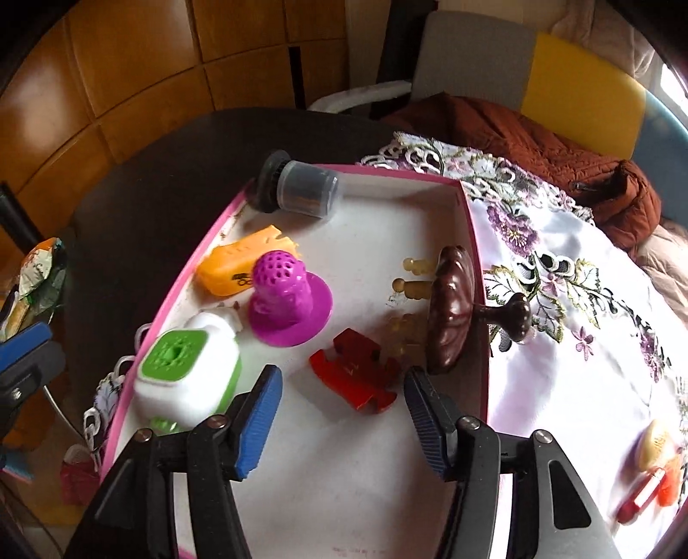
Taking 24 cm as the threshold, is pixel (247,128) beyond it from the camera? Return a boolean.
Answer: true
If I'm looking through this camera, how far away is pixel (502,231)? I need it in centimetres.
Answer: 20.4 cm
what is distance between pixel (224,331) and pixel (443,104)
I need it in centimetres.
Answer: 73.8 cm
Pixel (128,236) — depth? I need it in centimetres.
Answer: 24.4 cm
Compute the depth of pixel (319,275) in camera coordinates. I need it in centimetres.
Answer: 18.4 cm
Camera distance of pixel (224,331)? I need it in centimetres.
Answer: 12.8 cm
